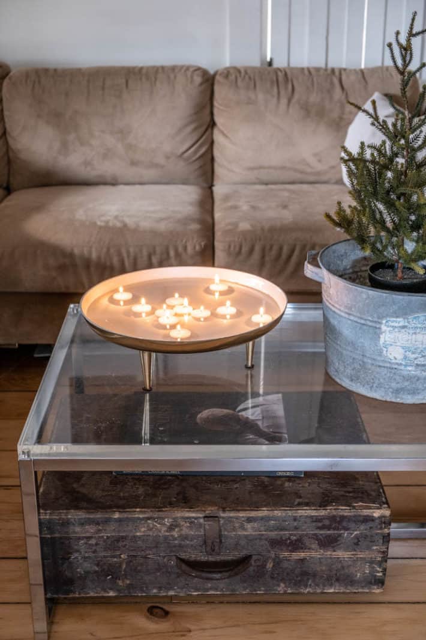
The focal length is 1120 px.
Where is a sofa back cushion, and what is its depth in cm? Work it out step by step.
Pixel: (288, 121)
Opposite edges: (215, 146), (413, 82)
Apparent span = sqrt((413 - 215)**2 + (146 - 82)**2) = 208 px
True span ~ 66.1 cm
Distance from the camera = focal length * true span / apparent span = 1120 * 66.1 / 208 = 355.9 cm
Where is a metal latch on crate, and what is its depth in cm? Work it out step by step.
Pixel: (212, 535)
Opposite edges: (211, 515), (212, 554)
Apparent span = sqrt((212 - 211)**2 + (554 - 515)**2) = 39 px
True span ~ 7.4 cm
Distance from the camera = focal length * true span / apparent span = 1120 * 7.4 / 39 = 212.5 cm
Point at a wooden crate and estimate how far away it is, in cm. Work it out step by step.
Pixel: (213, 533)
Opposite edges: (42, 533), (387, 533)
Apparent span = 387 - 42 = 345 px
True span ~ 65.7 cm
Distance from the camera = focal length * true span / apparent span = 1120 * 65.7 / 345 = 213.3 cm
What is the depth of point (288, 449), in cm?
202.5
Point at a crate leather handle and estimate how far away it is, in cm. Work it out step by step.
Pixel: (214, 567)
Opposite edges: (177, 568), (249, 565)
Apparent span = sqrt((249 - 177)**2 + (568 - 565)**2) = 72 px
True span ~ 13.8 cm
Distance from the camera = focal length * true span / apparent span = 1120 * 13.8 / 72 = 214.7 cm
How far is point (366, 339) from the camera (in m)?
2.13
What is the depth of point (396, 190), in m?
2.07
